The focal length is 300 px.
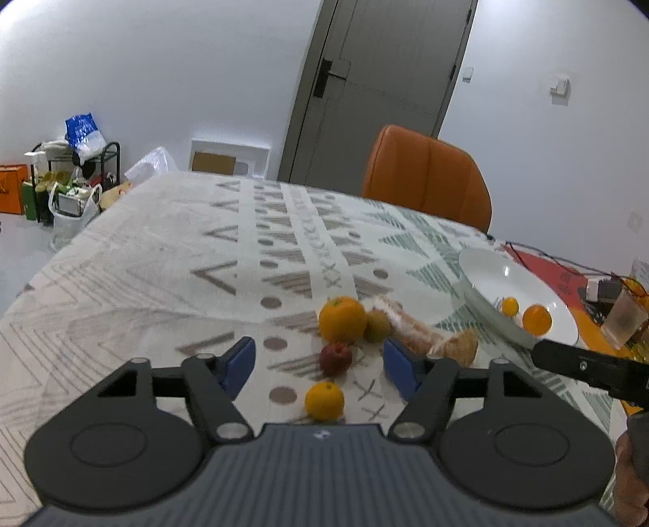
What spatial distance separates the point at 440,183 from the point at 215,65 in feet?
4.294

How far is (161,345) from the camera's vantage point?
0.187m

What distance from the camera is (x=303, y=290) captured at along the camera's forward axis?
0.930 feet

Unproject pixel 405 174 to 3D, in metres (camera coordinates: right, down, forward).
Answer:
(0.233, -0.269, 0.789)

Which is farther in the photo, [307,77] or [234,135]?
[234,135]

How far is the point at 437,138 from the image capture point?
1.658 meters

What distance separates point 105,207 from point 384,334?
5.427 feet

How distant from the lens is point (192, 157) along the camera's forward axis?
4.867 feet

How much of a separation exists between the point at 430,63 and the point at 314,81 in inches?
28.10

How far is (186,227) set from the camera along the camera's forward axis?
1.063 ft

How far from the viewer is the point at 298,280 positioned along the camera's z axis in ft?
0.946

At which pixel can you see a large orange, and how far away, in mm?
(342, 319), 226 mm

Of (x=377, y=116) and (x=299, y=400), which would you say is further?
(x=377, y=116)

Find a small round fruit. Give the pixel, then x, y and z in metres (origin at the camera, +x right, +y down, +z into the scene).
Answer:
[377,325], at (0.046, 0.045, 0.244)

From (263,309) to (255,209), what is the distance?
0.662ft

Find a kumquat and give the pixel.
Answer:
(509,306)

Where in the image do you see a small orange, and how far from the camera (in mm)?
(325, 400), 173 mm

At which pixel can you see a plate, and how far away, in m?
[483, 280], 0.389 m

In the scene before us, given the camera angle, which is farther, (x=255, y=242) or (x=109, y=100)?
(x=109, y=100)

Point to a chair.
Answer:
[426, 178]

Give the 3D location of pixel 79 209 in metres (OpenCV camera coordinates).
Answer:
(-1.227, -0.313, 1.143)

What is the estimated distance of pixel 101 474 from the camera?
3.6 centimetres

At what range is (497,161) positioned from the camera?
1.171 metres
